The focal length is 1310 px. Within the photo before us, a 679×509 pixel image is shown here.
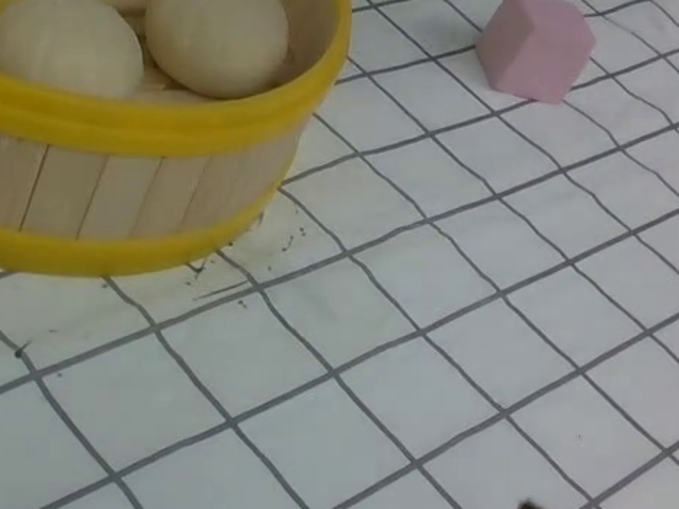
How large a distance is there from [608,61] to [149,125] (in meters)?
0.368

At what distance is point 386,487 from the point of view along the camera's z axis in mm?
396

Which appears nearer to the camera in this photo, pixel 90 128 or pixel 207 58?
pixel 90 128

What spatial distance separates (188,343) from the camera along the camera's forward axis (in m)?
0.405

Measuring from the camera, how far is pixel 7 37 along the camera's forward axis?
39.5 centimetres

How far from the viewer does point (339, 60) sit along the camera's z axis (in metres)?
0.445

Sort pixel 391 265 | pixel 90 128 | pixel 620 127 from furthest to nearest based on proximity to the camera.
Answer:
pixel 620 127 > pixel 391 265 > pixel 90 128

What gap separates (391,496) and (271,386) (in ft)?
0.162

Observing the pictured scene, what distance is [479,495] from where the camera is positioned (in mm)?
412

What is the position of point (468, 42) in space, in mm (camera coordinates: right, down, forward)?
(60, -100, 642)

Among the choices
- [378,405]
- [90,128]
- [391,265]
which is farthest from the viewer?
[391,265]

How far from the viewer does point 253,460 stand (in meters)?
0.381

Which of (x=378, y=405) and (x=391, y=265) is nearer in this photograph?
(x=378, y=405)

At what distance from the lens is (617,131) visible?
637mm

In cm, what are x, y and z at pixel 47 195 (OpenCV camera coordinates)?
(-8.6, -1.8, 38.1)

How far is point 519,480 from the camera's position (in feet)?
1.395

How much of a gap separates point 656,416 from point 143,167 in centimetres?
21.1

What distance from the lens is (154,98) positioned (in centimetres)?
44.6

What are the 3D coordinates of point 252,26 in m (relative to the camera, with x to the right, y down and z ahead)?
(-0.030, -0.078, 0.451)

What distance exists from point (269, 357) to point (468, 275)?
114mm

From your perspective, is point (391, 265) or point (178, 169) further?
point (391, 265)

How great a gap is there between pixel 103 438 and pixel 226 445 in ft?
0.123

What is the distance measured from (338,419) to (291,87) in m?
0.104
